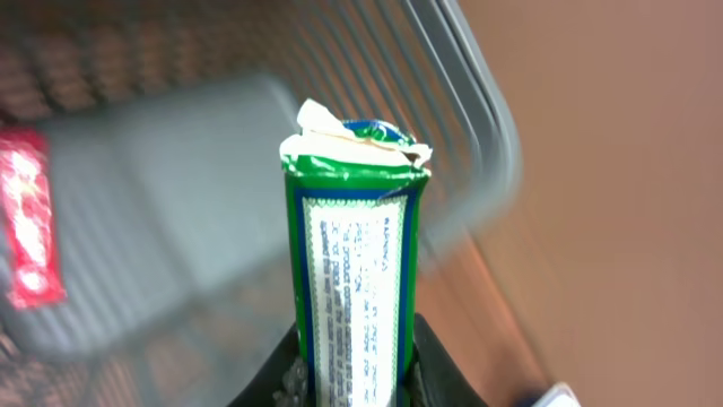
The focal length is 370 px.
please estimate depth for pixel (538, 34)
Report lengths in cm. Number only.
42.9
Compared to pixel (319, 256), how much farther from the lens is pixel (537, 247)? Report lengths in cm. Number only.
50.3
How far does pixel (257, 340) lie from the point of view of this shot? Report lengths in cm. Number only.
43.1
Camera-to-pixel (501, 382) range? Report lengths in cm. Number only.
62.0
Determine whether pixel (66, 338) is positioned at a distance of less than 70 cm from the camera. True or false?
True.
